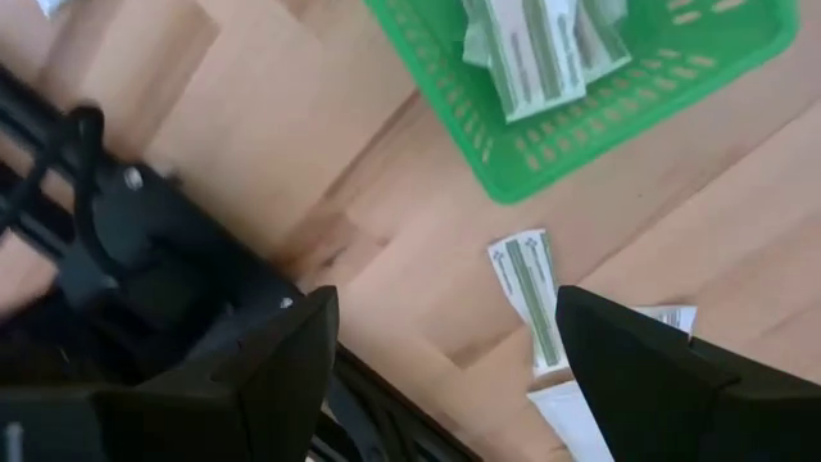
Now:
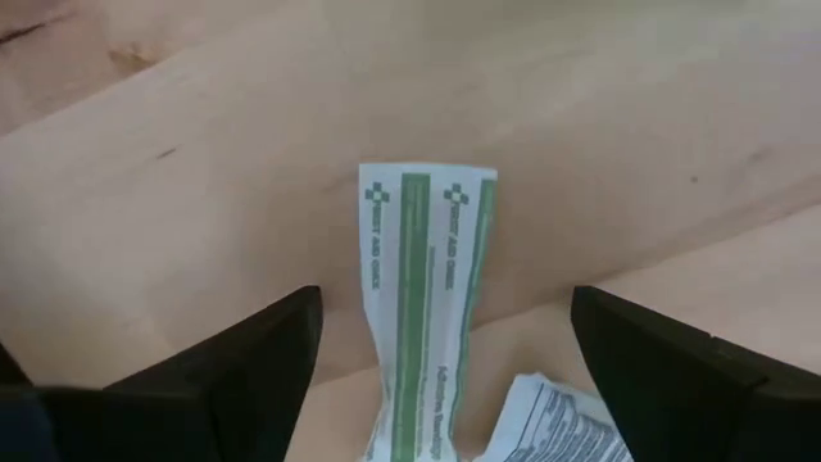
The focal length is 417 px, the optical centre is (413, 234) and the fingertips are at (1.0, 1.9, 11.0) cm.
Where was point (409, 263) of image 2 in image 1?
[522, 277]
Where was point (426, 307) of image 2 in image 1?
[536, 292]
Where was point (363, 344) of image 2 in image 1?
[514, 317]
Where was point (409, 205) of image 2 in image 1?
[513, 255]
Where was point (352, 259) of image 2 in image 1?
[496, 284]
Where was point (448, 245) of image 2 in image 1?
[536, 263]
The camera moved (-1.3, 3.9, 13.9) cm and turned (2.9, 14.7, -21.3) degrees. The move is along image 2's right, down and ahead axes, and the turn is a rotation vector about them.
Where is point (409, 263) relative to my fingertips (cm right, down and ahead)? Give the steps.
Same point in image 1: (522, 277)
Lens distortion: small
With the camera's turn undone = (522, 277) rotated by (-2.9, -14.7, 21.3) degrees = (389, 313)
Parallax in y = 313 − 263 = 50 px
Pixels from centre = 313 − 234 = 79 px
Depth = (focal length × move down − pixels from centre × move ahead) / parallax = (417 × 3.9 − 79 × 13.9) / 50 = (1626.3 − 1098.1) / 50 = 528.2 / 50 = 10.6 cm
Right of the camera = (x − centre x) × depth / focal length = (409 − 413) × 10.6 / 417 = -0.1 cm
Down from the camera = (y − centre y) × depth / focal length = (263 − 234) × 10.6 / 417 = 0.7 cm
Offset = (right, down, depth) − fingertips = (-0.1, 0.7, 10.6) − (1.0, 1.9, 11.0) = (-1.1, -1.2, -0.4) cm
If I closed now, would that point be between the fingertips? maybe
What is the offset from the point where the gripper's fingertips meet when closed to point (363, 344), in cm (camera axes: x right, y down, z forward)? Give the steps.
Same point in image 1: (514, 317)
Lens distortion: small
With the camera's turn undone = (514, 317) rotated by (-2.9, -14.7, 21.3) degrees = (368, 348)
Parallax in x = 368 − 363 = 5 px, too small to triangulate
Depth by eye ≈ 11.8 cm
Right of the camera = (x − centre x) × depth / focal length = (363 − 413) × 11.8 / 417 = -1.4 cm
Down from the camera = (y − centre y) × depth / focal length = (344 − 234) × 11.8 / 417 = 3.1 cm
Offset = (right, down, depth) − fingertips = (-1.4, 3.1, 11.8) − (1.0, 1.9, 11.0) = (-2.4, 1.2, 0.8) cm
If I closed now, would that point be between the fingertips? maybe
